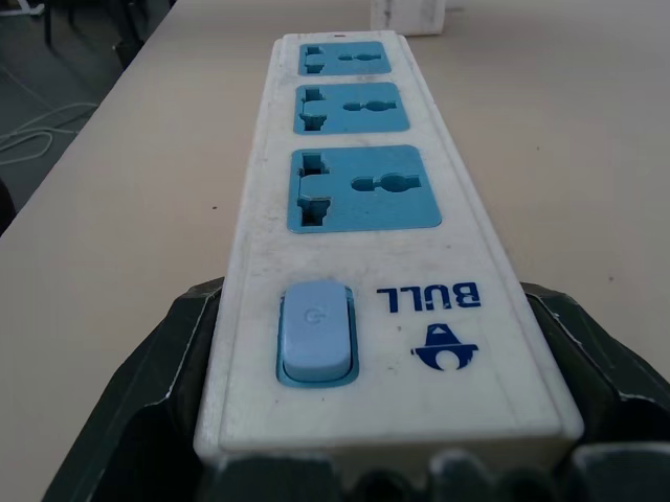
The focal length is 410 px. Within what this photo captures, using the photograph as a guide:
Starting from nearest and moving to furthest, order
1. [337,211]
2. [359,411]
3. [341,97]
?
[359,411]
[337,211]
[341,97]

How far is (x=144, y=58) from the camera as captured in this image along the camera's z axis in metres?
0.261

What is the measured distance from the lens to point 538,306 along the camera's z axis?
0.075 m

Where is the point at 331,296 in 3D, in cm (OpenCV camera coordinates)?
(0.0, 0.8, 6.9)

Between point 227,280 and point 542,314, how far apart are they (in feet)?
0.188

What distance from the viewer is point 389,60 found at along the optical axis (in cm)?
14.7

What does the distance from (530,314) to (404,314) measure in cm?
2.1

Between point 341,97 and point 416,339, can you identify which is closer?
point 416,339

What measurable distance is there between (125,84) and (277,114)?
0.163m

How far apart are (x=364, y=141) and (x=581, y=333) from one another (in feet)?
0.220

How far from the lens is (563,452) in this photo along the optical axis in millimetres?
61

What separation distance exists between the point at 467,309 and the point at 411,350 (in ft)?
0.041

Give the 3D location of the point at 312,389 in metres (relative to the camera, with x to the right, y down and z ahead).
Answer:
(-0.003, 0.021, 0.063)

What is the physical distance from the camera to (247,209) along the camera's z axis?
92 mm

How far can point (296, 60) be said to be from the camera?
14.7 centimetres

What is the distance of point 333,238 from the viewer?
8.3 cm

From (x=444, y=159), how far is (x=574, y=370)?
0.058m

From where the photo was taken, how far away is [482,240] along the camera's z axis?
3.20 inches

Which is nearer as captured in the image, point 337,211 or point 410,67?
point 337,211

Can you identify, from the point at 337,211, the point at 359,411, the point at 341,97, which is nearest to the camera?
the point at 359,411

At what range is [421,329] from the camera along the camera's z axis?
2.69 inches

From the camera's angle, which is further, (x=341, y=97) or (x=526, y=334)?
(x=341, y=97)

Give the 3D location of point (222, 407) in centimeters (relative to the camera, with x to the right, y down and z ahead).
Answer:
(-1.6, 2.3, 6.1)
